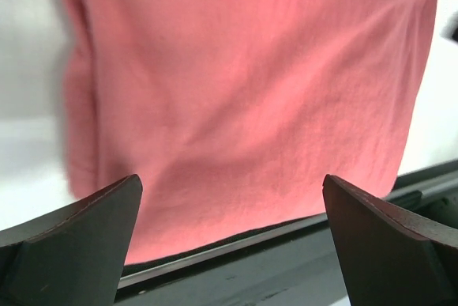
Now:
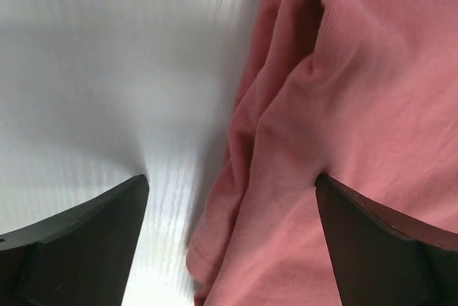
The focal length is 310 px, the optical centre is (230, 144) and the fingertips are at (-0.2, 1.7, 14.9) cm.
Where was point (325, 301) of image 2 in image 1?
[228, 196]
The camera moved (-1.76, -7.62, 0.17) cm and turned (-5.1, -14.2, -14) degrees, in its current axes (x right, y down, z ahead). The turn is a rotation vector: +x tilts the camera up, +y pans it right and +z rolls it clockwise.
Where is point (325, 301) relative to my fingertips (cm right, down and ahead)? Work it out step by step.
Same point in image 1: (228, 196)
Lens distortion: small
With the camera's turn undone = (228, 196) rotated by (5.1, 14.2, 14) degrees = (296, 176)
Disparity in y = 176 - 301 = -125 px
Pixels from centre = 176 - 144 = 32 px
Depth = (focal length × move down - pixels from centre × move ahead) / disparity = (310 × (-7.62) - 32 × 0.17) / (-125) = (-2362.2 - 5.44) / (-125) = -2367.64 / (-125) = 18.9 cm
Right of the camera ≈ 5.9 cm
Down from the camera ≈ 9.7 cm
From the fingertips = (right, down, depth) - fingertips = (5.9, 9.7, 18.9) - (-0.2, 1.7, 14.9) = (6.1, 8.0, 4.0) cm
Between the fingers? no
